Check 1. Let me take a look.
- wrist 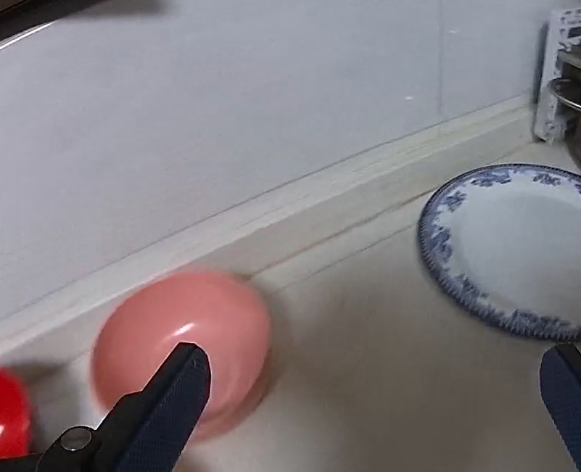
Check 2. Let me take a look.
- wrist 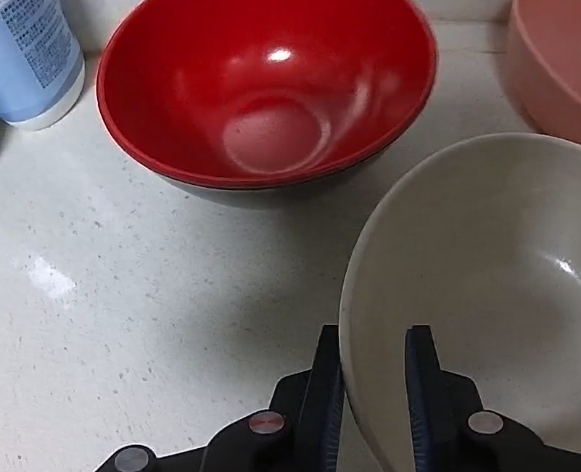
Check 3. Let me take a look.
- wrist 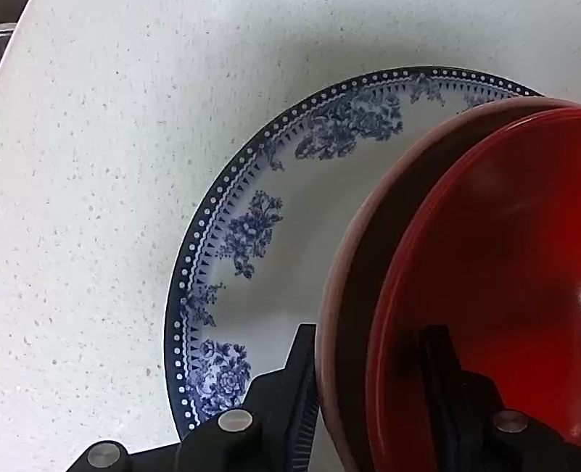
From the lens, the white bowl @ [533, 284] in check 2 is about 15.0cm away.
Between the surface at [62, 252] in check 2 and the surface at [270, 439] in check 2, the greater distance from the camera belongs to the surface at [62, 252] in check 2.
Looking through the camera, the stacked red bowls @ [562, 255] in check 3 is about 12.7cm away.
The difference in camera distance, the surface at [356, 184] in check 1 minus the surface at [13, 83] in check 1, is 15.1cm.
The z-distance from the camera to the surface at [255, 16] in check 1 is 26.8cm.
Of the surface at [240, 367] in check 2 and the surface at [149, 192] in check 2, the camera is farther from the surface at [149, 192] in check 2.
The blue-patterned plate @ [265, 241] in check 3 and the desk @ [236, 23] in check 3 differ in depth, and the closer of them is the blue-patterned plate.
